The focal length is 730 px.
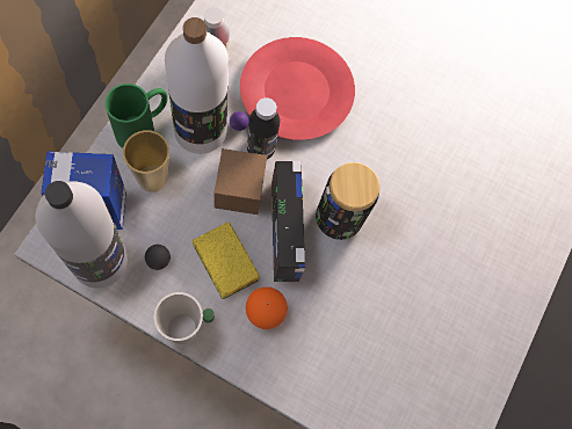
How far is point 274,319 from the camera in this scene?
1077mm

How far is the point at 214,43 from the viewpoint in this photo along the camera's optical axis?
0.964 m

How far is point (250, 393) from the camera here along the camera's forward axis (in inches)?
42.92

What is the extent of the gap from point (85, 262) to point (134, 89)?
299 millimetres

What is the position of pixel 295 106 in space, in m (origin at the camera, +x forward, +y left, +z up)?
(1.240, -0.015, 0.184)

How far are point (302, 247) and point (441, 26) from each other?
52.7cm

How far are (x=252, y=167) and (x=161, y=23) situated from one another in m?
1.023

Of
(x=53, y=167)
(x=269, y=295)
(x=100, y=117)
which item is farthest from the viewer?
(x=100, y=117)

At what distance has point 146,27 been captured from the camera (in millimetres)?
1966

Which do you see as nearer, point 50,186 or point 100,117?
point 50,186

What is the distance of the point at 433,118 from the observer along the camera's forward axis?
125.8cm

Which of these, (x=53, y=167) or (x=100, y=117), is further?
(x=100, y=117)

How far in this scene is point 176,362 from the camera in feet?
5.616

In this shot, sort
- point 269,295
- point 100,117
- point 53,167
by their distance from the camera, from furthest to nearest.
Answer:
point 100,117 → point 269,295 → point 53,167

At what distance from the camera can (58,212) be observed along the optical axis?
85.7cm

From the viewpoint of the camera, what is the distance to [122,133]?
1.129m

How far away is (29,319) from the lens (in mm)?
1712

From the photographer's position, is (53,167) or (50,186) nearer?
(50,186)

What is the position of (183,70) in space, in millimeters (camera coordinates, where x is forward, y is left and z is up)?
(966, 137, 193)

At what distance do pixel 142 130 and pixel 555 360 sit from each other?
26.89 inches

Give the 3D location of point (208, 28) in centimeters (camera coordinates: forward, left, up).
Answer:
(113.5, 12.2, 29.3)

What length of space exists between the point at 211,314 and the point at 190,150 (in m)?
0.277

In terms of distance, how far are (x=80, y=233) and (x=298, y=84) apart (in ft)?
1.705
